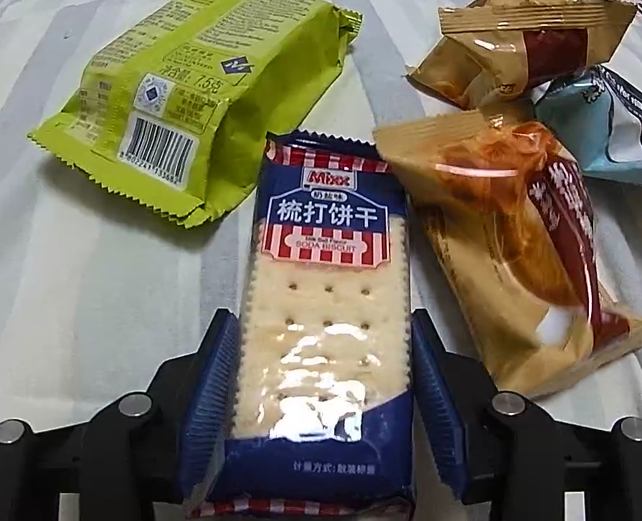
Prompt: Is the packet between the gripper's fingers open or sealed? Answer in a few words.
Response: It looks sealed.

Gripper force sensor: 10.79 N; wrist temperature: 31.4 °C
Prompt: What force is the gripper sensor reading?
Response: The gripper force sensor reads 10.79 N.

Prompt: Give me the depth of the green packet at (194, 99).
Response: 0.128 m

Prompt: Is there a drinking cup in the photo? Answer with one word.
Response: No

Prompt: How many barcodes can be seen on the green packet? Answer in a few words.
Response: One barcode.

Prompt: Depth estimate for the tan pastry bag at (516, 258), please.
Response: 0.115 m

